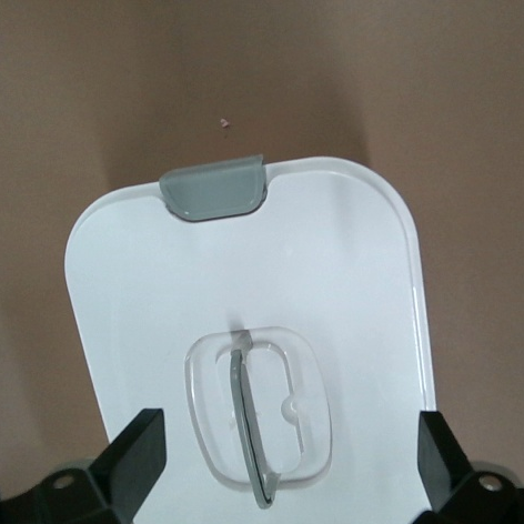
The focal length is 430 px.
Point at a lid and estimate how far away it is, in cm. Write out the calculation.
Location: (266, 322)
Endpoints: (90, 370), (426, 333)
Size in pixels = √((426 - 90)² + (370 - 333)²) = 338 px
Actual size ≈ 23.5 cm
Distance from the camera = focal length · actual size / size in pixels = 430 · 23.5 / 338 = 29.9 cm
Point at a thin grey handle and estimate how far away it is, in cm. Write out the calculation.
Location: (264, 480)
Endpoints: (235, 338), (269, 506)
Size in pixels = √((269 - 235)² + (506 - 338)²) = 171 px
Actual size ≈ 11.7 cm
Distance from the camera = focal length · actual size / size in pixels = 430 · 11.7 / 171 = 29.4 cm
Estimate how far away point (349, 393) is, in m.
0.29
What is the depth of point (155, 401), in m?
0.30
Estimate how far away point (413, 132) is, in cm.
39.1
